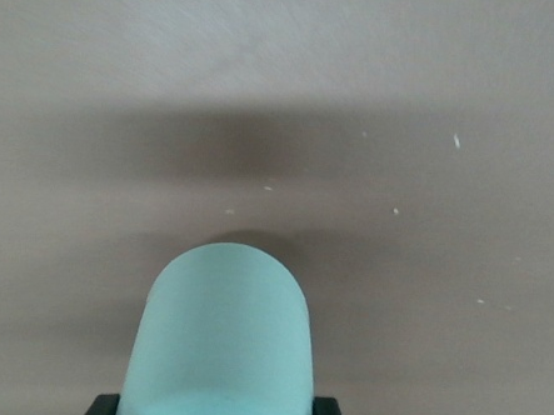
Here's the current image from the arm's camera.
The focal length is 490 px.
the mint cup located at x=216, y=374 z distance from camera	5.0 inches.
the point at x=156, y=239 range from camera	8.7 inches.
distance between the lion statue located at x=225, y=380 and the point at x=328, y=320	Not visible.
sensor-to-point at x=150, y=39 distance	7.8 inches.
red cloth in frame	No.
